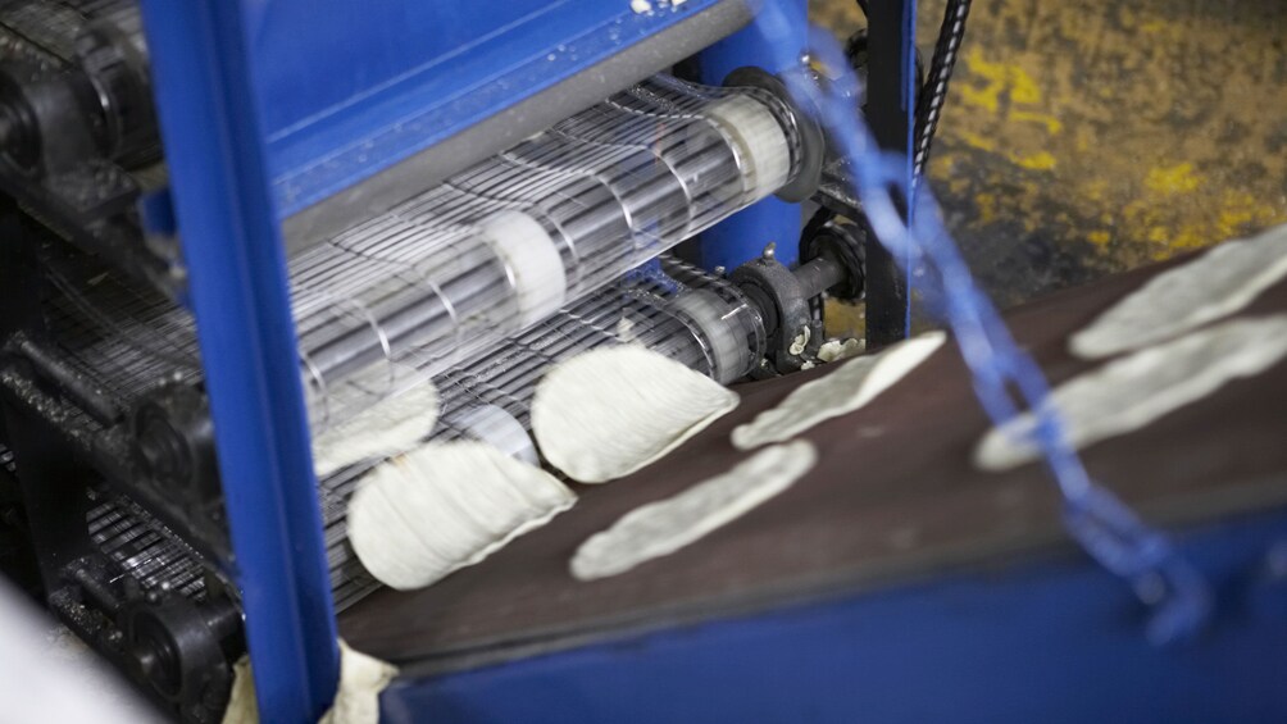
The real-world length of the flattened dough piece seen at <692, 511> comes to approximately 0.14 meters.
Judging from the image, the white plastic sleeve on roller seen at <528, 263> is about 0.07 meters long.
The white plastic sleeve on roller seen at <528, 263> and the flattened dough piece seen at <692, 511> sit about 0.25 meters from each other.
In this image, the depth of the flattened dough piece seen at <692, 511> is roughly 1.32 meters.
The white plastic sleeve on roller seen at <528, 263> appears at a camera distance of 1.51 meters.
